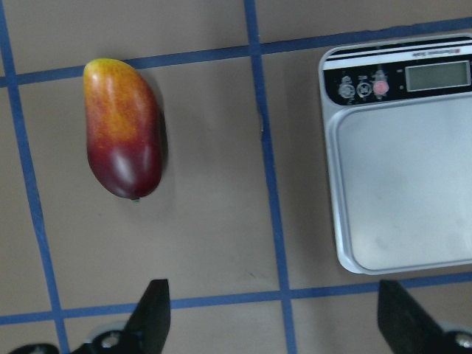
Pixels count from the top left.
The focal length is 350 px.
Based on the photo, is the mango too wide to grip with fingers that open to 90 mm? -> no
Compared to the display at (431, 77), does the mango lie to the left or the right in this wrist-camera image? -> left
